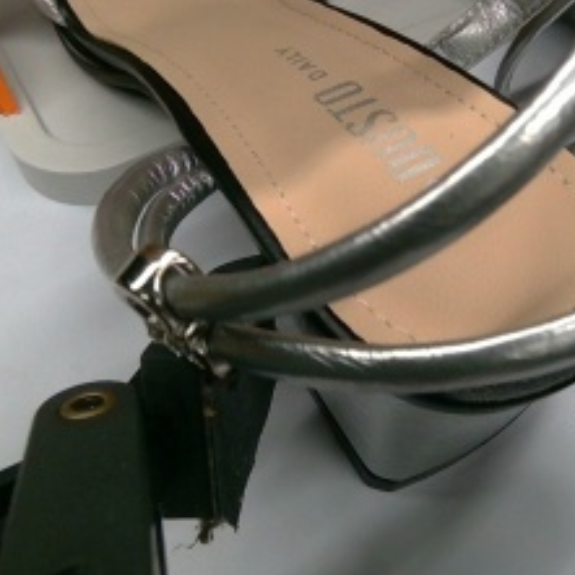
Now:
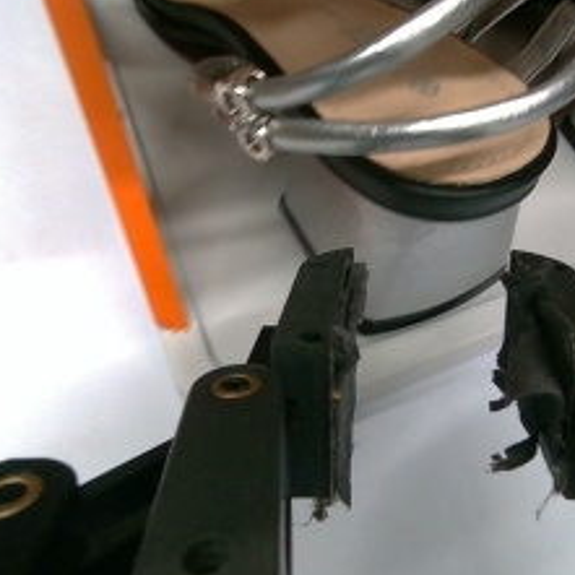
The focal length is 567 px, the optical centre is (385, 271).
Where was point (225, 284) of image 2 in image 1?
[60, 82]
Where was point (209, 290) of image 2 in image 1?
[44, 87]
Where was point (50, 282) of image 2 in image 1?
out of view
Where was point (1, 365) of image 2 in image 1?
out of view
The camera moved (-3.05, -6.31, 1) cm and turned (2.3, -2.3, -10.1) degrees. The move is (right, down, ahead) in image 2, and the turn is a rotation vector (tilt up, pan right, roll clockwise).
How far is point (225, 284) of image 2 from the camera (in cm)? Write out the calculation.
Same point in image 1: (60, 82)
Lens distortion: small
With the camera's turn undone = (60, 82) rotated by (-2.3, 2.3, 10.1) degrees = (128, 60)
Disparity in y = 60 - 284 = -224 px
Pixels from centre = 60 - 271 = -211 px
Depth = (focal length * move down - pixels from centre * move ahead) / disparity = (567 * (-6.31) - (-211) * 1) / (-224) = (-3577.77 - (-211)) / (-224) = -3366.77 / (-224) = 15.0 cm
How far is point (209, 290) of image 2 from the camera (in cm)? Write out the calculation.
Same point in image 1: (44, 87)
Lens distortion: small
With the camera's turn undone = (44, 87) rotated by (-2.3, 2.3, 10.1) degrees = (112, 63)
Disparity in y = 63 - 290 = -227 px
Pixels from centre = 63 - 271 = -208 px
Depth = (focal length * move down - pixels from centre * move ahead) / disparity = (567 * (-6.31) - (-208) * 1) / (-227) = (-3577.77 - (-208)) / (-227) = -3369.77 / (-227) = 14.8 cm
